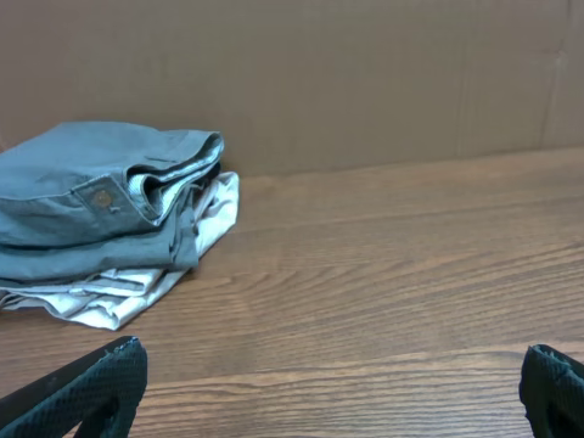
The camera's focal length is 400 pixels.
<question>what's the forward distance to the fabric @ (x=97, y=302) from the fingertips along the gripper's pointing direction</question>
<answer>Approximately 21.7 centimeters.</answer>
<question>Test item: indicate whether the fabric @ (x=97, y=302) is located left or right of the gripper.</question>
<answer>Left.</answer>
